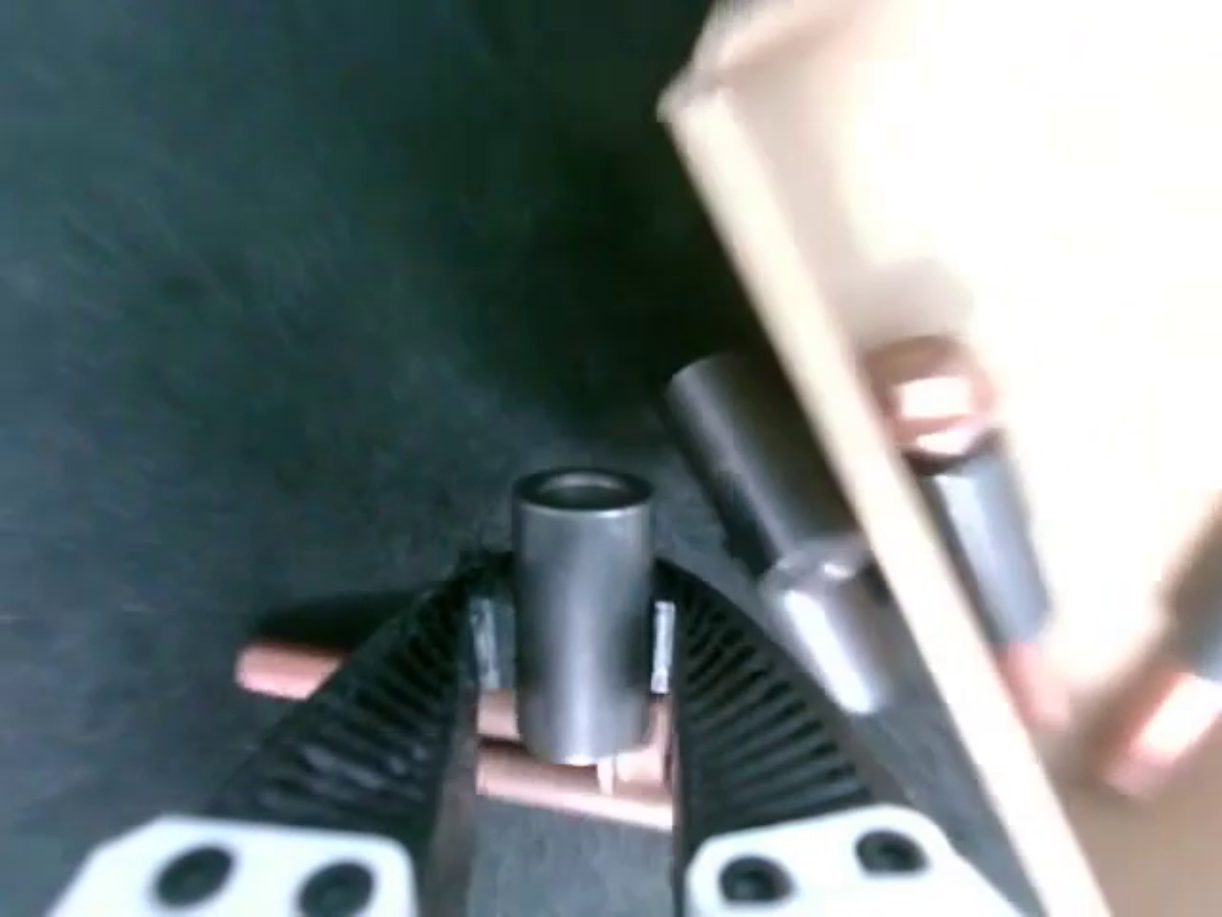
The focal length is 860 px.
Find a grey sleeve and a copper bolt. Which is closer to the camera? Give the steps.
Grey sleeve: pixel (583, 658), depth ≈ 11.8 cm
Copper bolt: pixel (287, 669), depth ≈ 15.6 cm
Depths: 11.8 < 15.6
Closer: grey sleeve
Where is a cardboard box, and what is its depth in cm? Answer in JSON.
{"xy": [804, 365], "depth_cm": 11.1}
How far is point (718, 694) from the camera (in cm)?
10.3
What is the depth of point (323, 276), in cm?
13.5
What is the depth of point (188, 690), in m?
0.168
